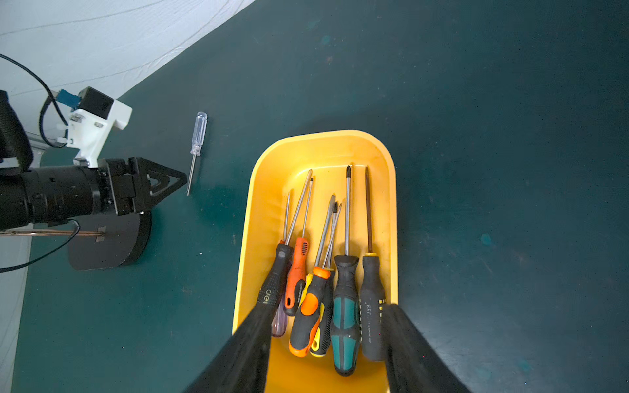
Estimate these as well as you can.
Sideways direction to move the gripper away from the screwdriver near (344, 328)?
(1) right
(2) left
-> (2) left
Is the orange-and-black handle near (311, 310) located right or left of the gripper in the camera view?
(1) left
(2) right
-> (1) left
